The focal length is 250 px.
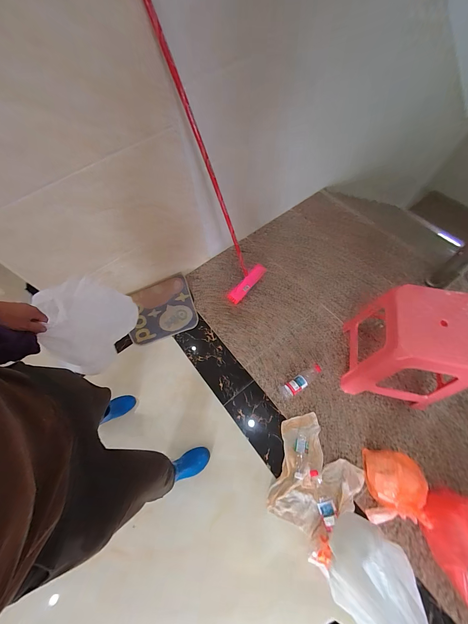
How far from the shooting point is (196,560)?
102.7 cm

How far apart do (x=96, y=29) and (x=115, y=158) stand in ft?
1.057

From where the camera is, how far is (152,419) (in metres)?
1.165

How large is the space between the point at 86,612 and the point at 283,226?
1.997 metres

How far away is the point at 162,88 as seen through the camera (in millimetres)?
774

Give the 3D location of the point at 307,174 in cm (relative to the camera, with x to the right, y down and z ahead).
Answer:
(42.3, -79.3, 142.3)

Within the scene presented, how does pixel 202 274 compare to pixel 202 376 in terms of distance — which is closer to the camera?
pixel 202 376

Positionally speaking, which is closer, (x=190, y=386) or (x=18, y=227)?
(x=18, y=227)

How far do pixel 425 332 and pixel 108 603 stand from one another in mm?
1493

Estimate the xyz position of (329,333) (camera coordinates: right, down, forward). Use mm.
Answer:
(508, 115, 1317)

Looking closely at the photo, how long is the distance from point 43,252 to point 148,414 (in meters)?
0.819

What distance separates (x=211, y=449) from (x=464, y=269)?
1567 millimetres

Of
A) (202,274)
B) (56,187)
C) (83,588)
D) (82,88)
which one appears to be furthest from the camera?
(202,274)

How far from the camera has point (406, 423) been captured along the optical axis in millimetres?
1113

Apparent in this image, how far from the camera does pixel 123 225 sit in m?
1.093

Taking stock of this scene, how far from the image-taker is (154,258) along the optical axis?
4.371 ft

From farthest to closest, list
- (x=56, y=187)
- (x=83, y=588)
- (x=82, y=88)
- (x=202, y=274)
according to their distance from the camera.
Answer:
1. (x=202, y=274)
2. (x=83, y=588)
3. (x=56, y=187)
4. (x=82, y=88)

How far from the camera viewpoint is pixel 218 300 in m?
1.445

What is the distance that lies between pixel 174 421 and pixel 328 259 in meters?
1.272

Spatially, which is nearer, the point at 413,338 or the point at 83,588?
the point at 413,338

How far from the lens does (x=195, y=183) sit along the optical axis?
1.160 meters

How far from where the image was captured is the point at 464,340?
2.645 feet

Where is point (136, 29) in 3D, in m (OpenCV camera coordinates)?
(-0.264, -0.768, 0.671)
